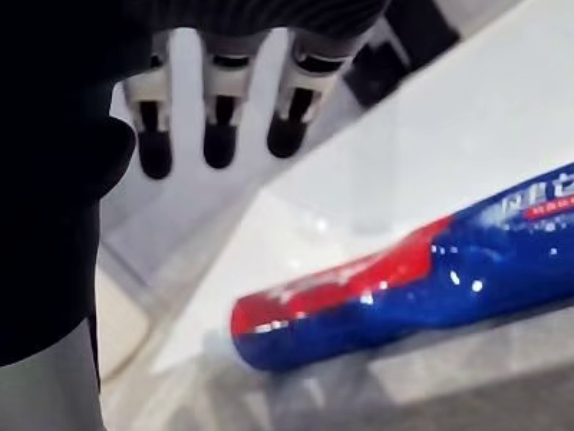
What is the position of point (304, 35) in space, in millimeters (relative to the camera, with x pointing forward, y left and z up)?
(100, -4, 40)

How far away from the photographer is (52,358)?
6.4cm

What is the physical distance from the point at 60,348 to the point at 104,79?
0.139 ft

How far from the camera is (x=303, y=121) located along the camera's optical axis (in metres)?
0.14

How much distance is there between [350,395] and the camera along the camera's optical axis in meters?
0.16

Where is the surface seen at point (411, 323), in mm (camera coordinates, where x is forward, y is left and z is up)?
(160, -44, -39)

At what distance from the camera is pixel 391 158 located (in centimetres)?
42.8

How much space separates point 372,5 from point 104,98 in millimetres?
53

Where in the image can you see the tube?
[472, 250]

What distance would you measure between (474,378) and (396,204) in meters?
0.30

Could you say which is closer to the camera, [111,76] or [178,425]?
[111,76]

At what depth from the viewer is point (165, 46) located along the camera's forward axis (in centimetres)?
10.5

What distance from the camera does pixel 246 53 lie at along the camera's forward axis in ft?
0.37

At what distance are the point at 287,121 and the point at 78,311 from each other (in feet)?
0.32

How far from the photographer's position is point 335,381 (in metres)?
0.17

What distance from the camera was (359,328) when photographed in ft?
0.56
